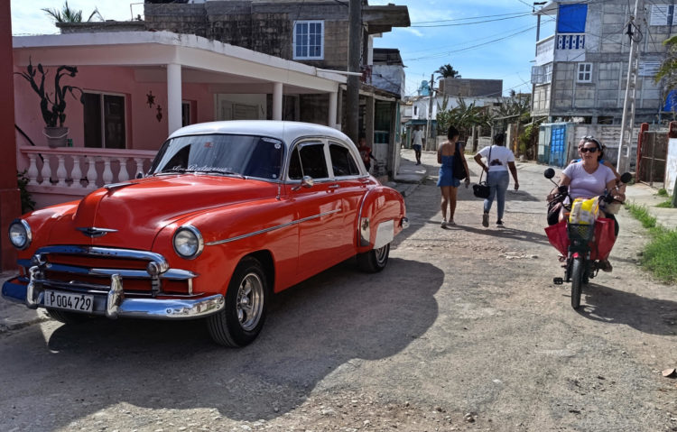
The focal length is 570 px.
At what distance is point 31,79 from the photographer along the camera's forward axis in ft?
32.7

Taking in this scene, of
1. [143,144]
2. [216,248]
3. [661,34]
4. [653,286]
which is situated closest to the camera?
[216,248]

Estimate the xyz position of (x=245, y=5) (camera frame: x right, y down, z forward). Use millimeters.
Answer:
(-3246, -7307, 19969)

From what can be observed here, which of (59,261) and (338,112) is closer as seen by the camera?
(59,261)

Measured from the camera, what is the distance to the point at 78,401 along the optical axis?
3.58 m

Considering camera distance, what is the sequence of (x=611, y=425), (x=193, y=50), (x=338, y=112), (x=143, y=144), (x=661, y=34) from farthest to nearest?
(x=661, y=34) → (x=338, y=112) → (x=143, y=144) → (x=193, y=50) → (x=611, y=425)

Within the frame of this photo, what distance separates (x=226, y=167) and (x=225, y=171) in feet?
0.22

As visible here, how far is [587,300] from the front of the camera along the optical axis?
607 centimetres

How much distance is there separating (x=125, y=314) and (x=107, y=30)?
655 inches

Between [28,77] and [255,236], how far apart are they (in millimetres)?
7686

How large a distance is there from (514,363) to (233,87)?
11.2 m

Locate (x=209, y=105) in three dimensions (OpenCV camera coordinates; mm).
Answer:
(-3358, -2899, 15008)

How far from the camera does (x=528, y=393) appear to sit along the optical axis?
379 centimetres

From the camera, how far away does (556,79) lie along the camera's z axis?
32.2 metres

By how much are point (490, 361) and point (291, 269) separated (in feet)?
6.00

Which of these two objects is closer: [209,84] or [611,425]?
[611,425]

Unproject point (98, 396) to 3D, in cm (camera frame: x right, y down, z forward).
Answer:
(-153, 115, 366)

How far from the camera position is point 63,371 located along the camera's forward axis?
13.3ft

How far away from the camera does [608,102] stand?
31.7m

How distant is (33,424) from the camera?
130 inches

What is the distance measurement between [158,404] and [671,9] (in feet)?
113

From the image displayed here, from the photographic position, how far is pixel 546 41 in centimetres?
3384
